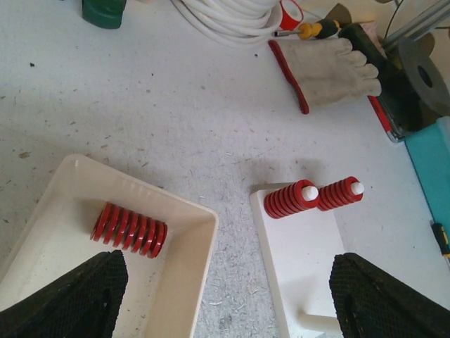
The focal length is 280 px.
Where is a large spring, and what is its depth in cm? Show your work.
Position in the image: (346, 191)
Opposite edges: (336, 183), (343, 205)
Apparent size = sqrt((343 - 336)**2 + (205 - 183)**2) = 23 px
Real size ~ 2.7 cm
Distance from the camera = focal length * real size / apparent size = 280 * 2.7 / 23 = 32.9 cm
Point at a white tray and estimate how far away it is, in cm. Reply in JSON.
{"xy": [164, 288], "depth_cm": 21.8}
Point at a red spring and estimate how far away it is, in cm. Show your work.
Position in the image: (131, 229)
Opposite edges: (97, 220), (162, 243)
Apparent size = sqrt((162 - 97)**2 + (243 - 220)**2) = 69 px
Real size ~ 5.0 cm
Distance from the camera = focal length * real size / apparent size = 280 * 5.0 / 69 = 20.3 cm
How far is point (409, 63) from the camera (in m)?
0.56
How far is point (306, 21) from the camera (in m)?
0.53
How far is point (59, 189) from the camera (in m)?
0.17
